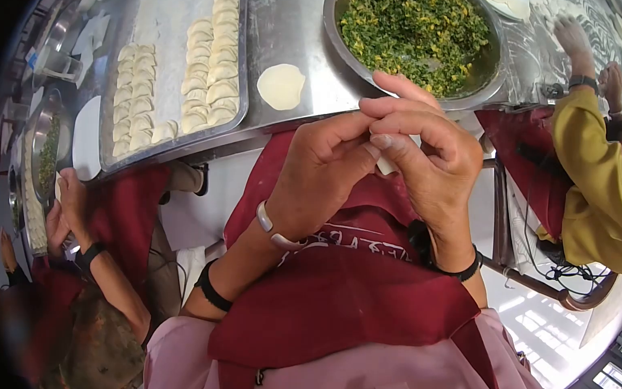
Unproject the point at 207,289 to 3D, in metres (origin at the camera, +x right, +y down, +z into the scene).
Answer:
(-0.116, 0.099, 0.240)

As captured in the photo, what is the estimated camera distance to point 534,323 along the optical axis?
2.499 metres

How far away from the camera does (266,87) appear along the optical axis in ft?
1.177

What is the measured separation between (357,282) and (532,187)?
0.502m

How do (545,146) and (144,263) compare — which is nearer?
(545,146)

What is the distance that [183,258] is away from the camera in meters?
0.603

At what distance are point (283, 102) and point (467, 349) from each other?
378 mm

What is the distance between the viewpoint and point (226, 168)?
1.007m

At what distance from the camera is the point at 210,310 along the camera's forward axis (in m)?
0.237

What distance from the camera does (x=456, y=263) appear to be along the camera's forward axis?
0.220 meters

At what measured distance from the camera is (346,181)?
18.4cm

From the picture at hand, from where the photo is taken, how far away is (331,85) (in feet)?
1.226

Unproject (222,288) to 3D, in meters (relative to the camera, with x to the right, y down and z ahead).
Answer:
(-0.091, 0.092, 0.225)

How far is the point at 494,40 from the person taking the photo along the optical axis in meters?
0.263

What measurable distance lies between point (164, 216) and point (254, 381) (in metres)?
1.135

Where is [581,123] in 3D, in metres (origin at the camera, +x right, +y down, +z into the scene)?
(0.401, -0.116, 0.194)

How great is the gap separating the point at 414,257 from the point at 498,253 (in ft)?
1.574

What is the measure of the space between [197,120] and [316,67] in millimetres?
209

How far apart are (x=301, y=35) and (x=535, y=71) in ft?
1.583
